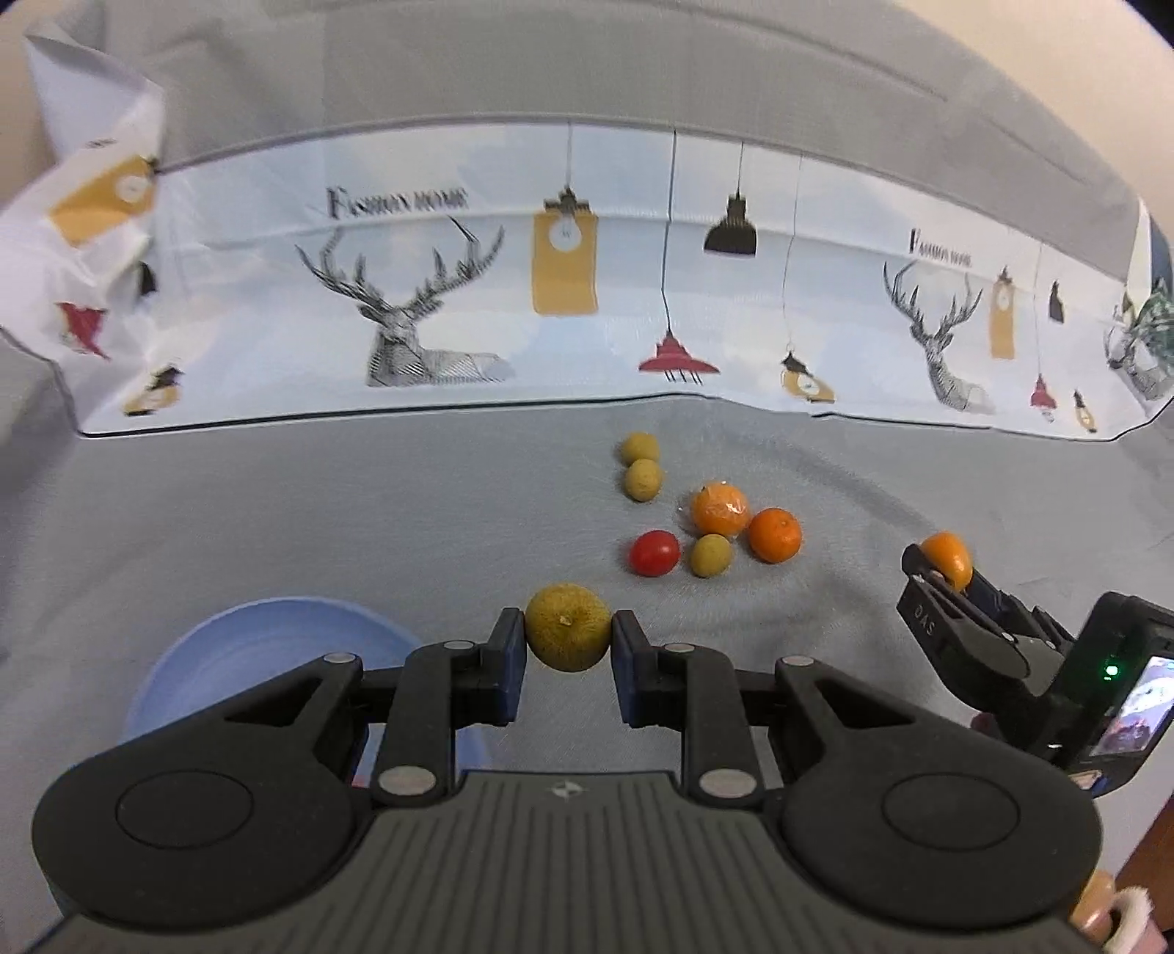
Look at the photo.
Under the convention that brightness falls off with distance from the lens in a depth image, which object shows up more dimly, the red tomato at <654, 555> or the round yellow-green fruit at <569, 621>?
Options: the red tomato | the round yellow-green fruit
the red tomato

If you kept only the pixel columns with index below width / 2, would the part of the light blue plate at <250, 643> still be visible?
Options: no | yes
yes

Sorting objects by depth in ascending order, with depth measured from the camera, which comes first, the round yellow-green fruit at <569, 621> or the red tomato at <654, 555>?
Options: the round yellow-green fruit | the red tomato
the round yellow-green fruit

